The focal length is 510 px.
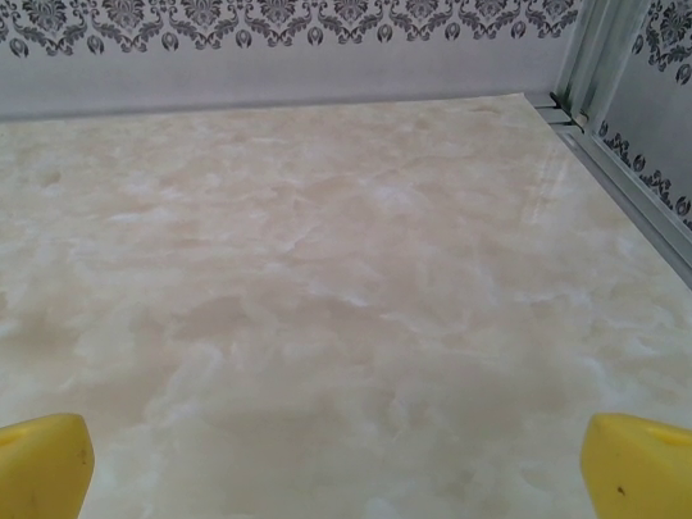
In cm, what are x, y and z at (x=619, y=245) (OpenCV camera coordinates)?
(16.0, -0.8, 29.5)

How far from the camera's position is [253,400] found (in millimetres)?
212

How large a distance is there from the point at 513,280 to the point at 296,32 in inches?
10.52

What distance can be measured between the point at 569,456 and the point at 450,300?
8.8cm

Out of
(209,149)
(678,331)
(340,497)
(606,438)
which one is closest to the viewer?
(606,438)

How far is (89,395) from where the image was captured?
20.9 cm

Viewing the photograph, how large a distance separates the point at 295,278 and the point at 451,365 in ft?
0.293

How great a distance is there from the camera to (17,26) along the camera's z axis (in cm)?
37.6

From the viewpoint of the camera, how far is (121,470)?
18.8 cm

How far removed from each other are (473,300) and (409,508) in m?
0.110

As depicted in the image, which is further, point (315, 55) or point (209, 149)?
point (315, 55)

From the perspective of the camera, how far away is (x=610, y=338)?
246mm

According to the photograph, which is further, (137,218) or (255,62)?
(255,62)

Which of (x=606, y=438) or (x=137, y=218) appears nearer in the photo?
(x=606, y=438)

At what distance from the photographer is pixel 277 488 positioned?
0.187 m

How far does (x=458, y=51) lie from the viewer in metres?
0.424

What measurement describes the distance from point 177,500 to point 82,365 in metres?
0.077

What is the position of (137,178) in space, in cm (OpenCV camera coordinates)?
(-13.3, -5.1, 31.6)

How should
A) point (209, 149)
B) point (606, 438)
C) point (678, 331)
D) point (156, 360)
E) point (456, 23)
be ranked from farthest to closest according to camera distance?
point (456, 23), point (209, 149), point (678, 331), point (156, 360), point (606, 438)

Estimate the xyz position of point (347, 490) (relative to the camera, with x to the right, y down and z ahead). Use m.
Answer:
(0.001, 0.086, 0.189)

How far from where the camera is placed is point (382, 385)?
8.68 inches

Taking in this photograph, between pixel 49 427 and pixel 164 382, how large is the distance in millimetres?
137

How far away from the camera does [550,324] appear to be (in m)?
0.250
